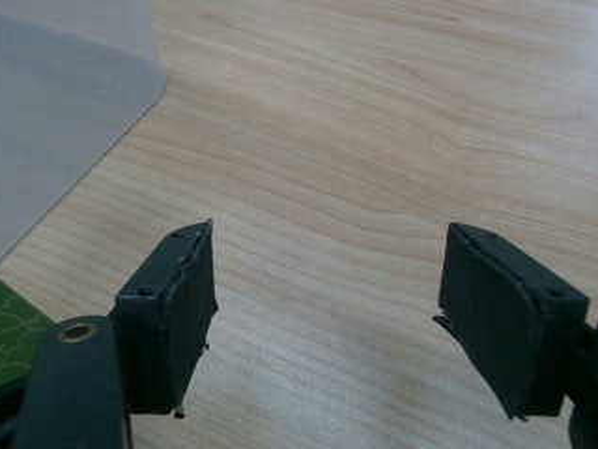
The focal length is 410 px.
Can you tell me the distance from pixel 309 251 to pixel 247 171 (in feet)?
0.157

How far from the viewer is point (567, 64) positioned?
21.9cm

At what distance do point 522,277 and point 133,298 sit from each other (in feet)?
0.223

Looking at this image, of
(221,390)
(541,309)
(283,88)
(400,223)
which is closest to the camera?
(541,309)

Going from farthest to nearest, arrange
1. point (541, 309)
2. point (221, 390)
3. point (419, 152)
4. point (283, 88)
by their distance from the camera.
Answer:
point (283, 88), point (419, 152), point (221, 390), point (541, 309)

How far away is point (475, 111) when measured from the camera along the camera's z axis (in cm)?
19.7

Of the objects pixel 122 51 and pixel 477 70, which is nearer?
pixel 122 51

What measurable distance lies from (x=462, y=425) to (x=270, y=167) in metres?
0.118

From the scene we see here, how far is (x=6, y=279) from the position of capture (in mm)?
146

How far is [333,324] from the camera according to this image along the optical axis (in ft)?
0.452

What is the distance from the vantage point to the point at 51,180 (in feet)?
0.547

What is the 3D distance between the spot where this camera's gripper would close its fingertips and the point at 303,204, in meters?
0.055

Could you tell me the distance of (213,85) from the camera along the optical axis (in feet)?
0.684

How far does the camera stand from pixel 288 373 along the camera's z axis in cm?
12.9

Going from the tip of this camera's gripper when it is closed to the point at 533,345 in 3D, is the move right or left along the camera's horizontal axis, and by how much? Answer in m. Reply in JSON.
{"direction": "right", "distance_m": 0.033}

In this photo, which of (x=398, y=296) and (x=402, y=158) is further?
(x=402, y=158)

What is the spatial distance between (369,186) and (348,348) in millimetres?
70

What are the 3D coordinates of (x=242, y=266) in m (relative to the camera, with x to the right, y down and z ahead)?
(-0.021, 0.016, 0.150)

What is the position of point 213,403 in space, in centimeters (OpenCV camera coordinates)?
(-2.6, 5.5, 12.4)

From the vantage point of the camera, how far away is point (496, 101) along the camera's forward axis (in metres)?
0.201

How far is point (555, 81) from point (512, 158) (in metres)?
0.066

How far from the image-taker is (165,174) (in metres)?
0.175

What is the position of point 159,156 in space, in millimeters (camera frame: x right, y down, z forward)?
(-62, -31, 181)

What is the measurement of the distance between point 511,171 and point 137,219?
0.158 m

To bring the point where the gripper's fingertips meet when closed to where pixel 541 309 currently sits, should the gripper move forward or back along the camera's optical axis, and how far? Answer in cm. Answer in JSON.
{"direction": "back", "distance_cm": 4.4}

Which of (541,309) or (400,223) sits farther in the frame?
(400,223)

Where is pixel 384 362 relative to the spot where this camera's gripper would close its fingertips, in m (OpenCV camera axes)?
(0.020, 0.038, 0.018)
